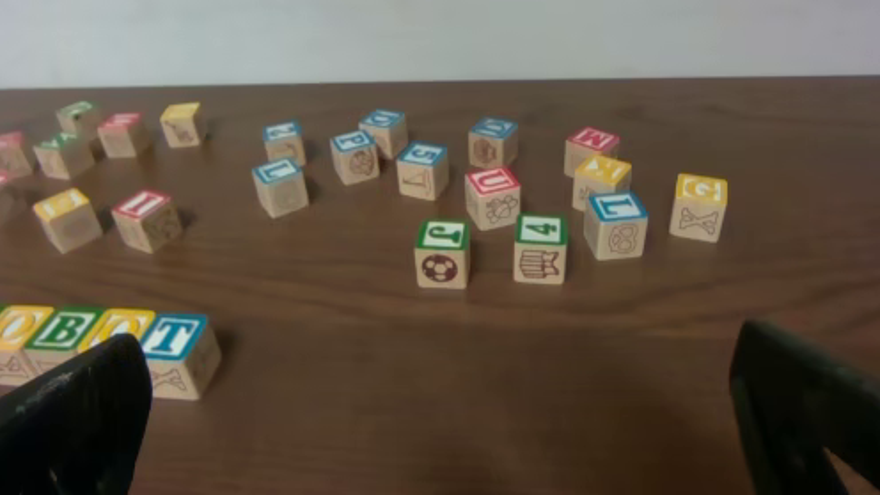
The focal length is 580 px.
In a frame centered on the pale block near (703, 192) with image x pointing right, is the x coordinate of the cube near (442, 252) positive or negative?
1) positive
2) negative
2)
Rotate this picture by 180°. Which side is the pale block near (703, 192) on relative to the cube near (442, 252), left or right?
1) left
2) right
1)
